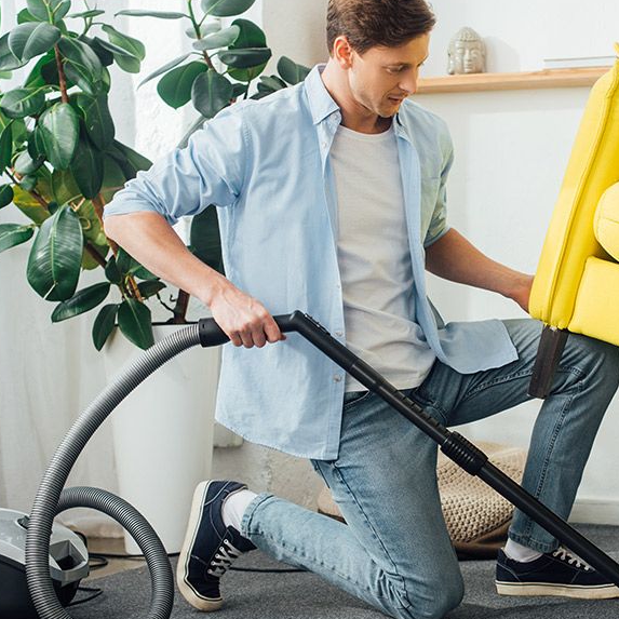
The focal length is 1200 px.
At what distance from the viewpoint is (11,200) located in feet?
7.77

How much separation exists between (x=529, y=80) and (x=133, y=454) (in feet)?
4.07

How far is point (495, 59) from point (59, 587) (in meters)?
1.65

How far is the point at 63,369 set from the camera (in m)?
2.67

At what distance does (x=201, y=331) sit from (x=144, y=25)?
1300 mm

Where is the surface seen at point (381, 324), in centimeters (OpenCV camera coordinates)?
(12, 2, 194)

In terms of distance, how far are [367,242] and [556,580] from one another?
2.18 feet

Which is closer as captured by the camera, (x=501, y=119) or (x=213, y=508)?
(x=213, y=508)

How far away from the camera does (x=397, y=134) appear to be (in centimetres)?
197

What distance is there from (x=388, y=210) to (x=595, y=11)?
3.72ft

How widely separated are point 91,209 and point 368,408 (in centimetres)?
84

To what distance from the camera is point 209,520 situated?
6.66ft

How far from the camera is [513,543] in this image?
207 cm

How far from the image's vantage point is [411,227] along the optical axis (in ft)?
6.41

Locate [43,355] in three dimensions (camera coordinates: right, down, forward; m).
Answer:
(-0.58, 0.10, 2.62)

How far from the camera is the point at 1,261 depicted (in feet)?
8.31

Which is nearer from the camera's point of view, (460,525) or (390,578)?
(390,578)

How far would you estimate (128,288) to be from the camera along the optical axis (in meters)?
2.47

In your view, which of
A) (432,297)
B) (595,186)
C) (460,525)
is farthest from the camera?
(432,297)

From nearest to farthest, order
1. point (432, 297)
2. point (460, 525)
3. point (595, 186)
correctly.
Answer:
point (595, 186)
point (460, 525)
point (432, 297)

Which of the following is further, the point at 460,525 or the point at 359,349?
the point at 460,525

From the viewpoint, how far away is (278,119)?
1.92 meters

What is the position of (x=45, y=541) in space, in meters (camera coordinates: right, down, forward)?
(-0.38, 0.33, 1.70)
